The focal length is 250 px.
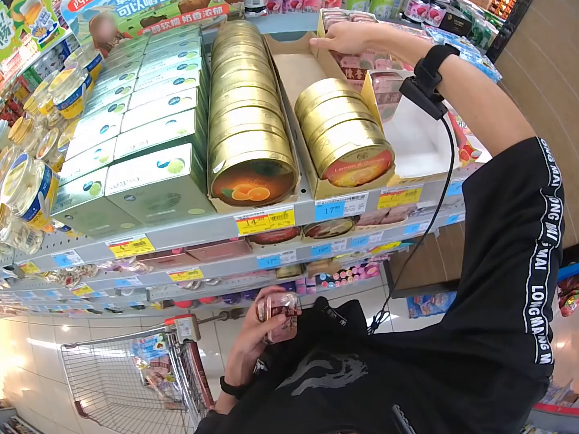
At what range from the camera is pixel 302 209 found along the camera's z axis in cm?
33.9

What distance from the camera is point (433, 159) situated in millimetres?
350

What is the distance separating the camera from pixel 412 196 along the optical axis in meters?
0.363

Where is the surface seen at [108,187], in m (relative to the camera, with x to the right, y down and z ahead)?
(-0.193, -0.033, 0.212)

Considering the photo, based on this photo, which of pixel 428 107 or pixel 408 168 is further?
pixel 408 168

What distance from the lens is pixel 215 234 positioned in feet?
1.146

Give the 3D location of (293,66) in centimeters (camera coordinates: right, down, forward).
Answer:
(0.8, -30.2, 43.2)

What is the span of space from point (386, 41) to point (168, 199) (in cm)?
31.8

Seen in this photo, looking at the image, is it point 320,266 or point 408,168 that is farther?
point 320,266

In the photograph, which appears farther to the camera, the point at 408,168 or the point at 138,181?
the point at 408,168

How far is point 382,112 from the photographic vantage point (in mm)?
348

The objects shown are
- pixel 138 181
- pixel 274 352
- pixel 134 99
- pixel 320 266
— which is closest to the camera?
pixel 138 181

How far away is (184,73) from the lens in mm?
281

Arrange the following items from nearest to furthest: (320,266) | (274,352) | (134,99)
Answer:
(134,99), (274,352), (320,266)

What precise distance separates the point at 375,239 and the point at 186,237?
412 millimetres

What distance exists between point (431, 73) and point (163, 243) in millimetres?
418

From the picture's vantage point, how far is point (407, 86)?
0.268m

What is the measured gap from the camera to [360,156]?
25.5cm

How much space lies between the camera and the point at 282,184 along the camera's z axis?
0.293m

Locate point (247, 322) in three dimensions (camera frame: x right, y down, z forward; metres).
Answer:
(-0.080, 0.198, 0.430)

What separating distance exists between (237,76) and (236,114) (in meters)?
0.080

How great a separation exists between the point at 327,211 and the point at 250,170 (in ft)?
0.477

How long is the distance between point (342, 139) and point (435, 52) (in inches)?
6.14
